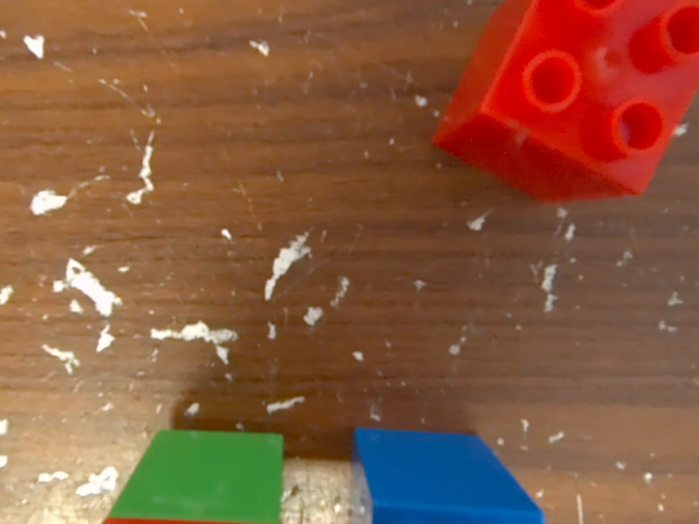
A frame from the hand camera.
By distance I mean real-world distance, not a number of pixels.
* **spatial distance point 258,28 to point 389,411:** 9.4cm.
* **lens-to-point 678,237 distance:** 14.6cm.
* **point 258,28 depth estimate:** 13.2cm.
* **point 357,126 depth:** 13.6cm.
* **point 698,325 depth from viewpoint:** 14.8cm.
